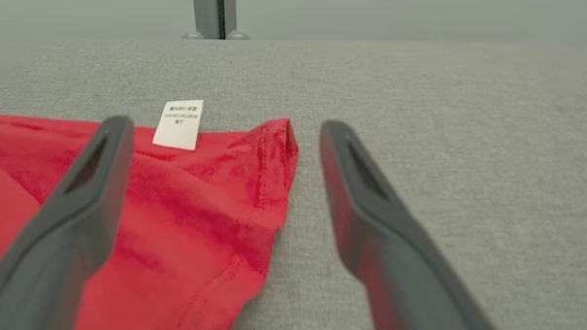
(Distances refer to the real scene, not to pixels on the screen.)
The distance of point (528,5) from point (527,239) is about 0.545 metres.
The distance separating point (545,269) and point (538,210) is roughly 0.038 metres.
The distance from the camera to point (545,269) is 0.230 metres.
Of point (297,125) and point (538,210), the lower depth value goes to point (538,210).
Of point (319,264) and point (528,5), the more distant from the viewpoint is point (528,5).
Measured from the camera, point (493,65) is 0.385 metres away.
